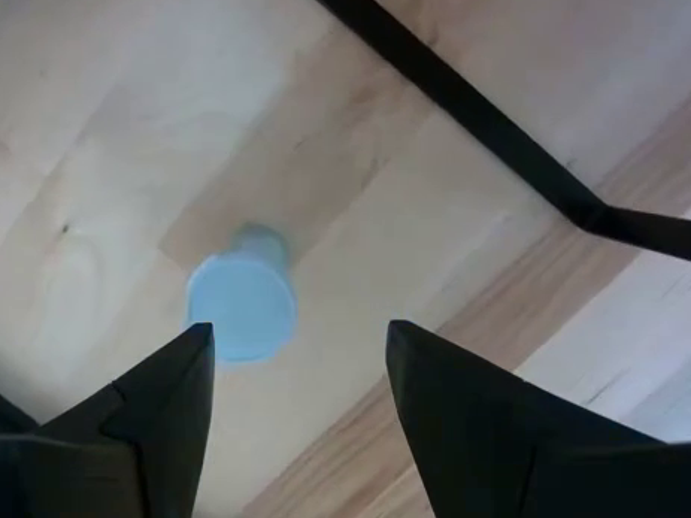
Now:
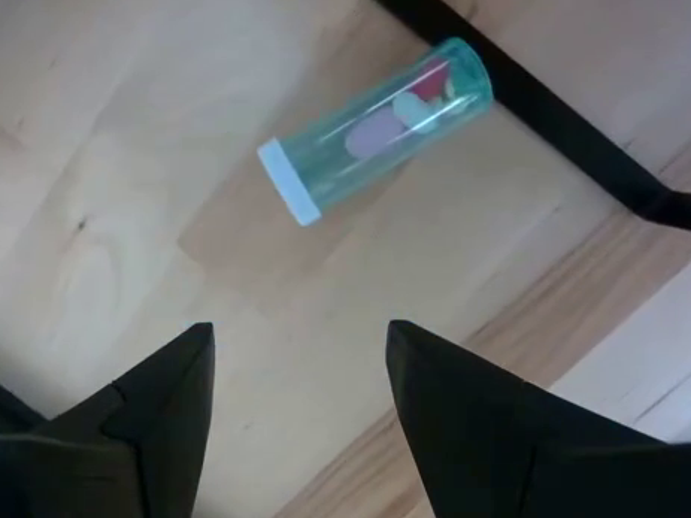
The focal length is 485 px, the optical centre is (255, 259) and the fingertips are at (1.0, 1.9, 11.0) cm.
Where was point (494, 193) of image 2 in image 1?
[453, 205]
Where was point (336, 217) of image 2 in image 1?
[310, 223]
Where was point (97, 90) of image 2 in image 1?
[84, 100]
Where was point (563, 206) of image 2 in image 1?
[513, 218]
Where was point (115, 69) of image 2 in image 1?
[101, 81]
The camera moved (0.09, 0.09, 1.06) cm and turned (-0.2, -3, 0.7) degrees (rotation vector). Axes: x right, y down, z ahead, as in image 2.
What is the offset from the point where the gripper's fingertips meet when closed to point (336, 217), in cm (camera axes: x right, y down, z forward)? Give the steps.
In image 1: (310, 223)
Lens distortion: small
Corrected for the turn = (310, 223) rotated by (0.2, 3, -0.7) degrees = (335, 220)
Shift in y = 220 - 217 = 3 px, too small to triangulate
Depth by eye ≈ 15.8 cm
Right of the camera = (x - centre x) × depth / focal length = (336 - 255) × 15.8 / 485 = 2.6 cm
Down from the camera = (y - centre y) × depth / focal length = (217 - 259) × 15.8 / 485 = -1.4 cm
From the fingertips = (right, down, depth) - fingertips = (2.6, -1.4, 15.8) - (1.0, 1.9, 11.0) = (1.6, -3.3, 4.8) cm
Would the fingertips close on that exact spot? no
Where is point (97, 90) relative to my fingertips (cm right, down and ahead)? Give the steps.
In image 1: (84, 100)
Lens distortion: small
Corrected for the turn = (84, 100) rotated by (0.2, 3, -0.7) degrees = (110, 103)
Shift in x = 110 - 97 = 13 px
Pixels from centre = 110 - 255 = -145 px
Depth = (focal length × move right - pixels from centre × move ahead) / shift = (485 × 0.09 - (-145) × 1.06) / 13 = (43.65 - (-153.7)) / 13 = 197.35 / 13 = 15.2 cm
Right of the camera = (x - centre x) × depth / focal length = (97 - 255) × 15.2 / 485 = -5.0 cm
Down from the camera = (y - centre y) × depth / focal length = (90 - 259) × 15.2 / 485 = -5.3 cm
From the fingertips = (right, down, depth) - fingertips = (-5.0, -5.3, 15.2) - (1.0, 1.9, 11.0) = (-6.0, -7.2, 4.2) cm
Would the fingertips close on that exact spot? no
